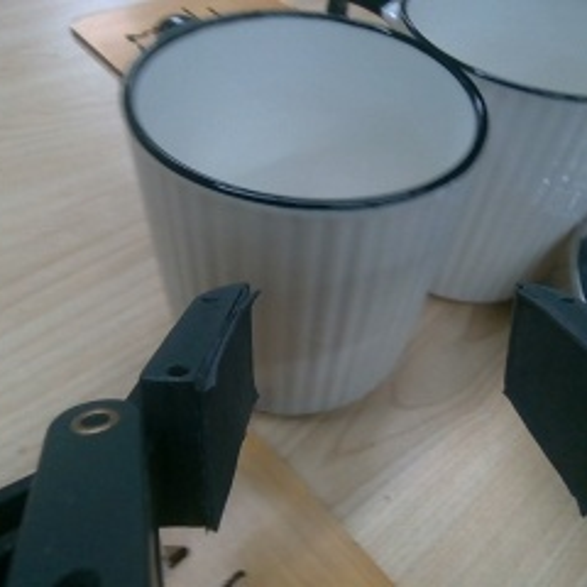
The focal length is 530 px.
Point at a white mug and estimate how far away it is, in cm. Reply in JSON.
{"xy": [309, 121], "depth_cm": 16.7}
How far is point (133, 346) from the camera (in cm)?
19.2
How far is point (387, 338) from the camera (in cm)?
15.8
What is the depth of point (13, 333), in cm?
19.0
